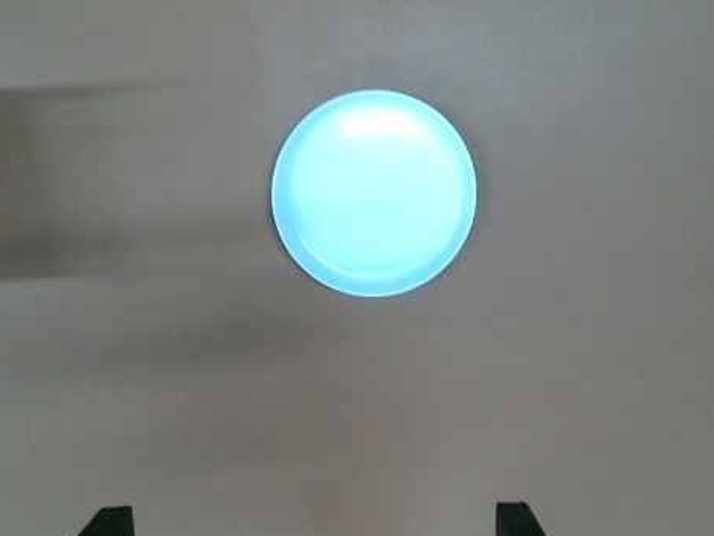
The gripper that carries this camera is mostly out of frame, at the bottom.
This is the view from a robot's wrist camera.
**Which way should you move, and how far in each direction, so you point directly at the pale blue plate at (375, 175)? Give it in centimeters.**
Translate 3 centimeters right and 12 centimeters up.

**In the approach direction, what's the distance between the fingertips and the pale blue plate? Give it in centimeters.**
42 centimeters.

